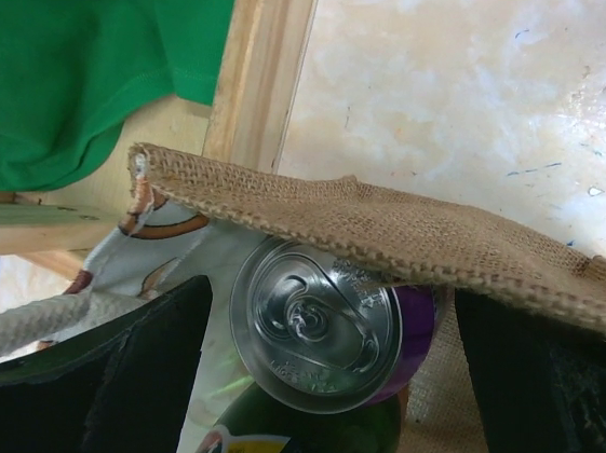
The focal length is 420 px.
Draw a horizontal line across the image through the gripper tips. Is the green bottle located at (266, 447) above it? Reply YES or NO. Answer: NO
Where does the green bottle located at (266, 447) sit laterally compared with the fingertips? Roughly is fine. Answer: 0.02 m left
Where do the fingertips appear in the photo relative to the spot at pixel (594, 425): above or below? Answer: above
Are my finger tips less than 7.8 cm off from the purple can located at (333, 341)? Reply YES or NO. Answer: YES
